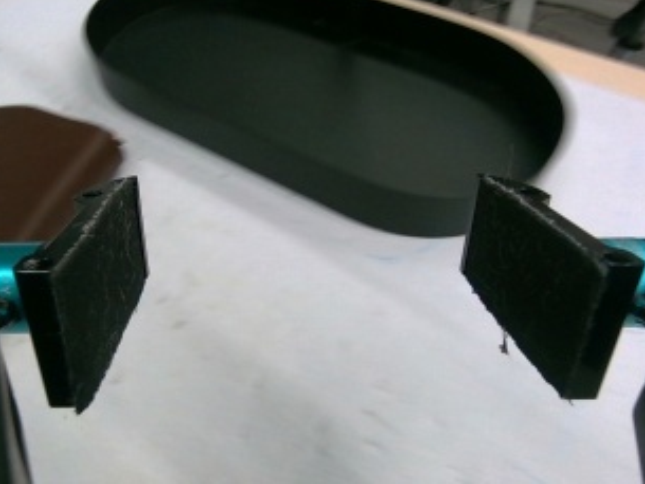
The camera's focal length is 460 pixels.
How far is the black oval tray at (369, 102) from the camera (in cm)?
27.8
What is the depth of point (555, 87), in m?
0.245
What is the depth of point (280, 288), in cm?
20.4
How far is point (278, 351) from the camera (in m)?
0.186
